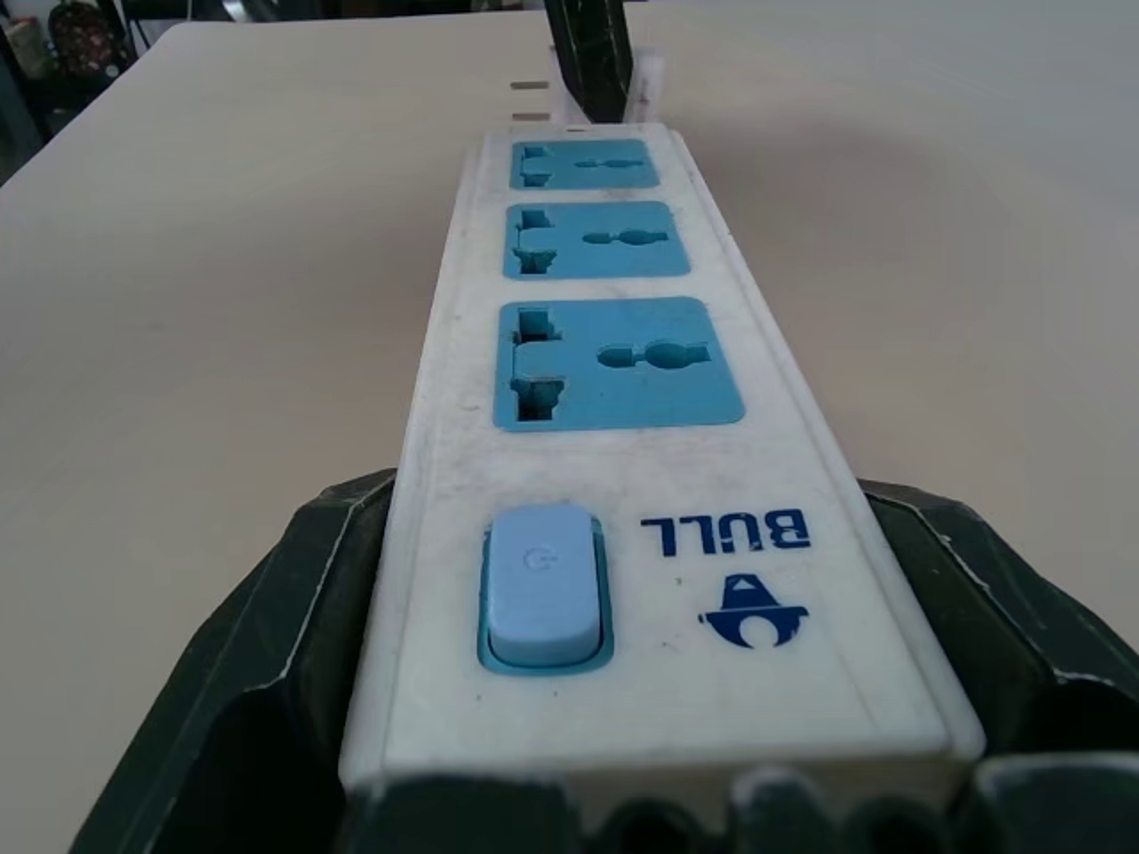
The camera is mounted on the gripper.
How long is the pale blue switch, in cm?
1.6 cm
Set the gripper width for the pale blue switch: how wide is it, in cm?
1.1 cm
